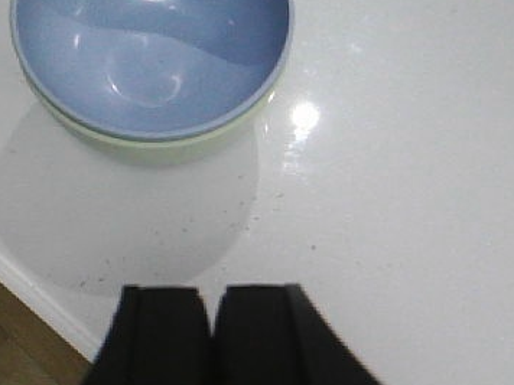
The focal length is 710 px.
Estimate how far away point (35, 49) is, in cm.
35.1
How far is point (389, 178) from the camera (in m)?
0.38
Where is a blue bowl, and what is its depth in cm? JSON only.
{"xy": [150, 5], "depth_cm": 40.1}
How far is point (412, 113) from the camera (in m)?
0.40
